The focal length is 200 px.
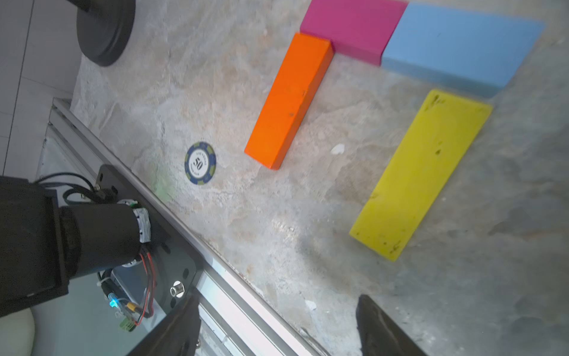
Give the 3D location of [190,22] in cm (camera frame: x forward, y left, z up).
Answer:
(21.7, 10.1, 15.4)

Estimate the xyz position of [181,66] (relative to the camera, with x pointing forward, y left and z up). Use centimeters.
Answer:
(22.0, 11.4, 11.3)

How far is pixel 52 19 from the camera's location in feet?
1.023

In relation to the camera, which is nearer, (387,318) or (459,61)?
(387,318)

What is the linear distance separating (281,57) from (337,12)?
0.051 metres

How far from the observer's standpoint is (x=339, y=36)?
13.8 cm

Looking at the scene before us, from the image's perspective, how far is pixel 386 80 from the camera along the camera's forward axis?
5.45 inches

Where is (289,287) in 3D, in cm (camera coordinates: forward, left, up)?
(15.8, -0.3, -8.2)

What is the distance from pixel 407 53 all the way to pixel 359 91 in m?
0.032

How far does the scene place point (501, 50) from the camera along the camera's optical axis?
10.6 cm

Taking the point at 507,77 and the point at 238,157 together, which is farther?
the point at 238,157

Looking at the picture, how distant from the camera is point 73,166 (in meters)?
0.300

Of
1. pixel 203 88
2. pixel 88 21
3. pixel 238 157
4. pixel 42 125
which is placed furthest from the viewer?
pixel 42 125

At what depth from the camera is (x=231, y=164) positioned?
186 millimetres

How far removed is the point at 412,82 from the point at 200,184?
186mm

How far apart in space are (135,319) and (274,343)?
16.8cm

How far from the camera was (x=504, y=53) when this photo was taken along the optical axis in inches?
4.17

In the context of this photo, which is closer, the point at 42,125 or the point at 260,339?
the point at 260,339

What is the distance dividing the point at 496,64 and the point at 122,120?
0.356m

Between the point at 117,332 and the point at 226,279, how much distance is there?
0.202 meters

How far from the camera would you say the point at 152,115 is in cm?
23.6

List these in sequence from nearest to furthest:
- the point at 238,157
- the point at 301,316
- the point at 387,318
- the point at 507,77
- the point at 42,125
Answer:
1. the point at 387,318
2. the point at 507,77
3. the point at 301,316
4. the point at 238,157
5. the point at 42,125

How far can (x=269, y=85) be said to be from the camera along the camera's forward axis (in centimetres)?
17.4
